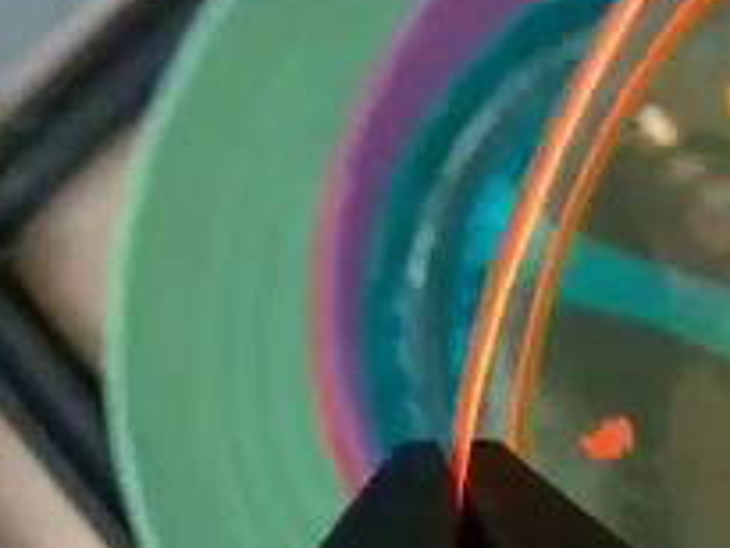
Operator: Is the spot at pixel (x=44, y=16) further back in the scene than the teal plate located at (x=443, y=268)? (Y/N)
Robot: Y
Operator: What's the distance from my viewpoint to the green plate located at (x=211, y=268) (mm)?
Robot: 255 millimeters
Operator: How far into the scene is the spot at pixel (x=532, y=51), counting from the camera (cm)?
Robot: 24 centimeters
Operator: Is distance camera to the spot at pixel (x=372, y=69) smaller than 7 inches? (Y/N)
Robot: N
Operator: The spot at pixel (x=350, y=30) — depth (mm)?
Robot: 249 millimeters
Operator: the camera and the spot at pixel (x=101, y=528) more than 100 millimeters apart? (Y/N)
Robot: Y
